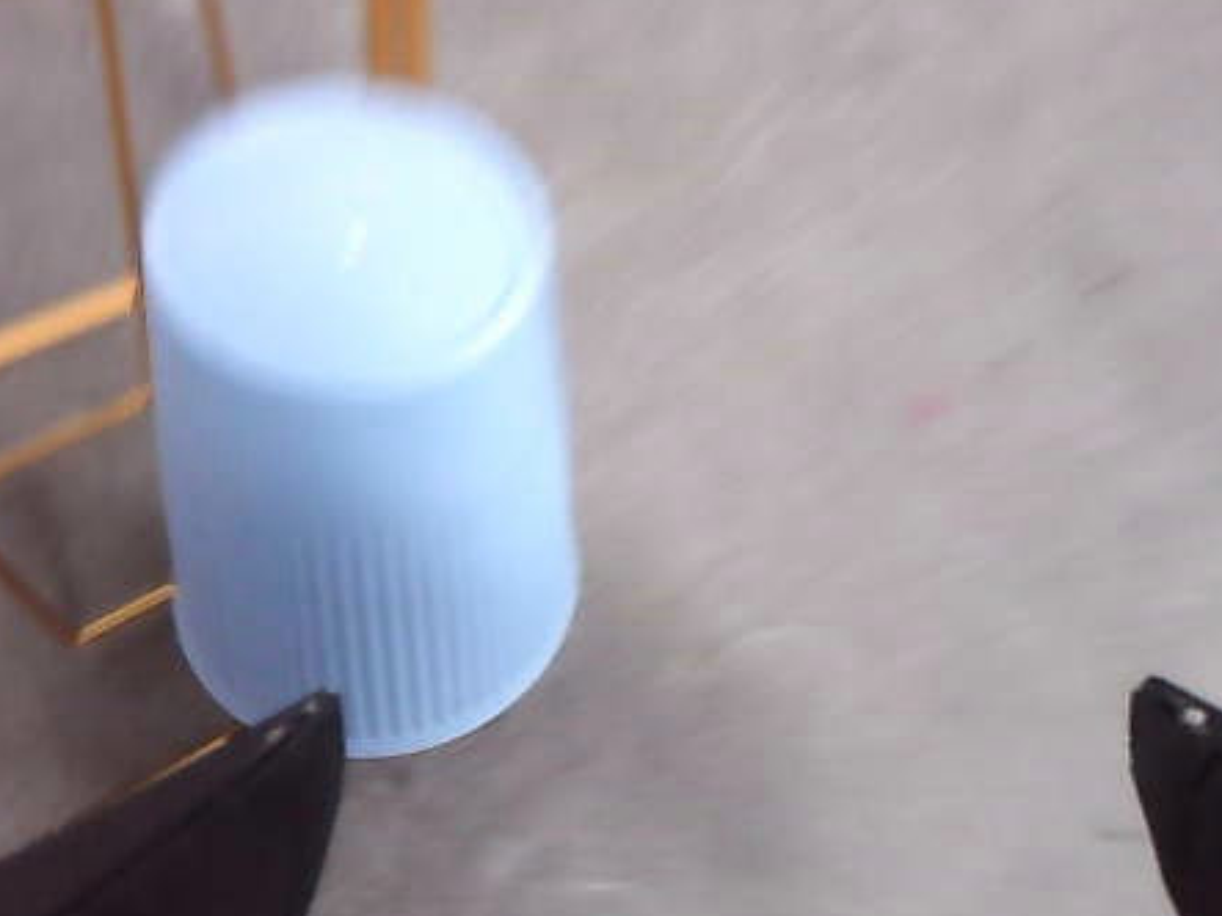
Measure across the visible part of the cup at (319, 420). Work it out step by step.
Real span ≈ 6.6 cm
Edge pixels: (155, 434), (568, 400)
Span in the image = sqrt((568 - 155)^2 + (434 - 400)^2) = 414 px
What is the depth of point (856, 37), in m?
0.460
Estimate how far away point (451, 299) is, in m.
0.183
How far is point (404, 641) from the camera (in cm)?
22.3
